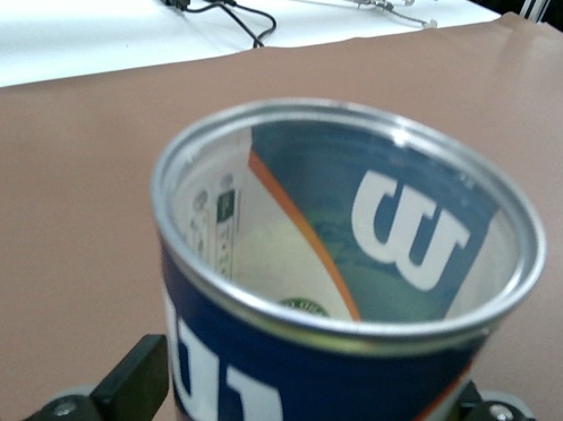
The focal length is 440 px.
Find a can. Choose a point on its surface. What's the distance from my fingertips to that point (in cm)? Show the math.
Where the fingertips would meet: pixel (297, 364), depth ≈ 16.4 cm
Can: pixel (348, 252), depth ≈ 15.7 cm
Forward = object depth - fingertip depth = 15.7 - 16.4 = -0.7 cm
Right of the fingertips ≈ 1.9 cm
Down from the fingertips ≈ -4.3 cm
Distance = √(forward² + right² + down²) = √((-0.7)² + 1.9² + (-4.3)²) = 4.8 cm
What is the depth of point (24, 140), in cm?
40.2
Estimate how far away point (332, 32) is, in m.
0.763
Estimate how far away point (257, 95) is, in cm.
53.7
